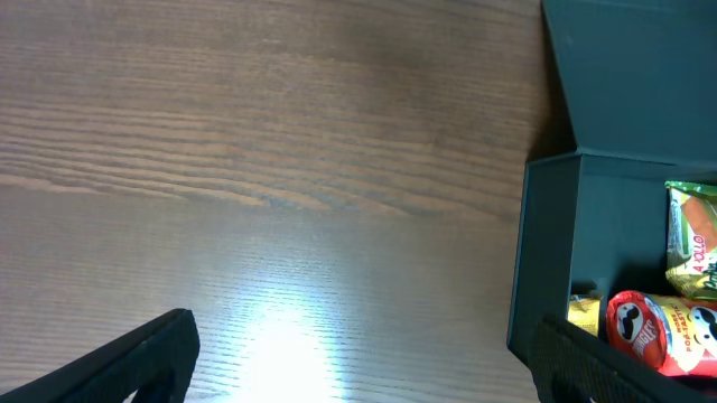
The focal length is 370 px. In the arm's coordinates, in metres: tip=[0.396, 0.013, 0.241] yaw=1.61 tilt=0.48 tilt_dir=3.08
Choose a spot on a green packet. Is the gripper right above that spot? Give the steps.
Green packet: at (690, 274)
Where the gripper would land: (346, 244)
Offset right in the image ≈ 0.311 m
Offset up in the image ≈ -0.024 m
Image right, in the arm's axes = (cos(yaw), sin(yaw)) = (cos(1.61), sin(1.61)) = (-0.039, 0.999)
Image up, in the arm's axes = (-sin(yaw), cos(yaw)) = (-0.999, -0.039)
Move = offset right × image right + offset up × image up = 0.311 × (-0.039, 0.999) + (-0.024) × (-0.999, -0.039) = (0.012, 0.312) m
Goal = tip + move = (0.396, 0.013) + (0.012, 0.312) = (0.408, 0.325) m
Distance to move = √(0.012² + 0.312²) = 0.312 m
Lined up (within 0.02 m)? 0.312 ≥ 0.02, so no
